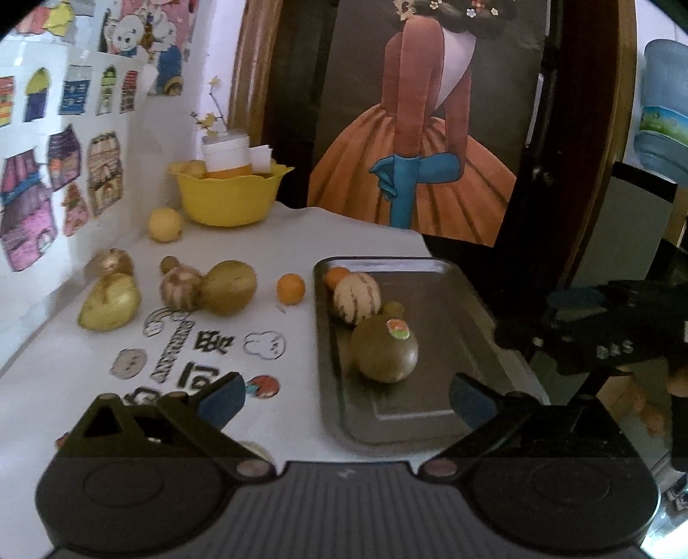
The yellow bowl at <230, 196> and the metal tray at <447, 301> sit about 35.3 cm from each other.
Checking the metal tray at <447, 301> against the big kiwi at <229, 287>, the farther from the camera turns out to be the metal tray.
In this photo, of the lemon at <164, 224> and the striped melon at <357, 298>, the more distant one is the lemon.
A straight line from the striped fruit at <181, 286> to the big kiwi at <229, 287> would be 5.5 cm long.
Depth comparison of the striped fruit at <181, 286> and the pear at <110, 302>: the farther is the striped fruit.
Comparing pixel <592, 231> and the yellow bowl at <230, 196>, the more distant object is pixel <592, 231>.
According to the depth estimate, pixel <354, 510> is 4.6 cm from the camera.
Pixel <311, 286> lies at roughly 39.8 cm from the camera.
